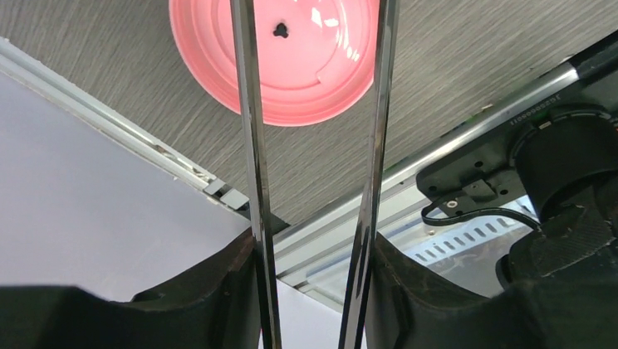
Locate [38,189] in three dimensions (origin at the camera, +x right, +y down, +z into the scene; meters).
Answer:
(-0.222, 0.012, 0.297)

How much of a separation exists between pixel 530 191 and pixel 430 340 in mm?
222

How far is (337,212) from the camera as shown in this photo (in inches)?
13.20

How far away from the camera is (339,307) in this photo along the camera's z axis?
458 millimetres

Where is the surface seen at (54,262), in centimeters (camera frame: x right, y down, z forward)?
(-19.7, 6.8, 27.8)

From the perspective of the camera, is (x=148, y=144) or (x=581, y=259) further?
(x=148, y=144)

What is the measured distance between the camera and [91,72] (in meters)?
0.26

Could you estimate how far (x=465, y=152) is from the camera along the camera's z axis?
26.7cm

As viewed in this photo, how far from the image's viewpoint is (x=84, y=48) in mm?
246

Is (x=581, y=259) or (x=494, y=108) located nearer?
(x=581, y=259)

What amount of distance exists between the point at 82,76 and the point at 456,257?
364mm

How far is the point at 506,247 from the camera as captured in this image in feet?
1.12

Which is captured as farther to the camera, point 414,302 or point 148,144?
point 148,144

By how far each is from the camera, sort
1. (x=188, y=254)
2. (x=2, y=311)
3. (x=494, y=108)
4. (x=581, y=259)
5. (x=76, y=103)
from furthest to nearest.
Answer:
(x=188, y=254)
(x=76, y=103)
(x=494, y=108)
(x=581, y=259)
(x=2, y=311)

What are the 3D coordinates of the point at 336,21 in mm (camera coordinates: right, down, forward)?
(16, -89, 211)

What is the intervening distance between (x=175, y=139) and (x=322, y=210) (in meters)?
0.14

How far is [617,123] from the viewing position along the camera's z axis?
22.6 cm

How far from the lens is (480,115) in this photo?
0.827 ft

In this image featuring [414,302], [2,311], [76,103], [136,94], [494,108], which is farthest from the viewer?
[76,103]

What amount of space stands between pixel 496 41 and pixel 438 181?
0.11 m

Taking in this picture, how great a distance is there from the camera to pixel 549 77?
0.23 m

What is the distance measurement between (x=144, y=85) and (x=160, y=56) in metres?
0.03

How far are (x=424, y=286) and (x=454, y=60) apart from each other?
0.19 metres
